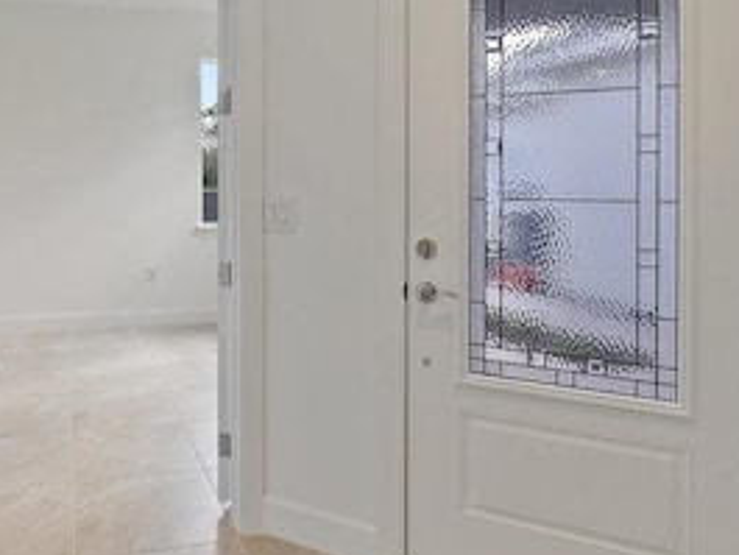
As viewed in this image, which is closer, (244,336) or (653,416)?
(653,416)

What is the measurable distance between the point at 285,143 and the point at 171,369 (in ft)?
9.34

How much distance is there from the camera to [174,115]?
240 inches

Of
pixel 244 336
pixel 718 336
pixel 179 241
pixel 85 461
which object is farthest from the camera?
pixel 179 241

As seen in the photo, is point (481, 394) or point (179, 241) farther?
point (179, 241)

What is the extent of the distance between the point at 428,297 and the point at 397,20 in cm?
80

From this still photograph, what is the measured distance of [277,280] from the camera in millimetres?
2462

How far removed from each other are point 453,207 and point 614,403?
635 millimetres

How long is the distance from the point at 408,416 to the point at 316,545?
1.85 ft

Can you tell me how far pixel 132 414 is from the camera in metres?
3.85

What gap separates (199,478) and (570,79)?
2.09 metres

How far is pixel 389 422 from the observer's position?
7.56 feet

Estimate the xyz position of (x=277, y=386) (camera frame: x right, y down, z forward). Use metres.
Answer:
(-0.33, 0.35, 2.51)

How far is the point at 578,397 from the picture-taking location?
82.6 inches

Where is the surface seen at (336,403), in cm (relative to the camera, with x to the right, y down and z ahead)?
(-13, 38, 241)

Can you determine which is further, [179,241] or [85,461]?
[179,241]

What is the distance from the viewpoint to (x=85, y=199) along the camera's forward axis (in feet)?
19.1

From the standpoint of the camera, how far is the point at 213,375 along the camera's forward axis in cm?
471

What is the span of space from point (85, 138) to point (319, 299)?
164 inches

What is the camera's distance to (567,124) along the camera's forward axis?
2.02 metres

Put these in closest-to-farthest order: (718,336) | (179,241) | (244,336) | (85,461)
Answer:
(718,336)
(244,336)
(85,461)
(179,241)

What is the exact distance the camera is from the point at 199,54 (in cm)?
607

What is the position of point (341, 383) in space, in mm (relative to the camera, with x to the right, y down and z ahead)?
(-108, 320, 2395)
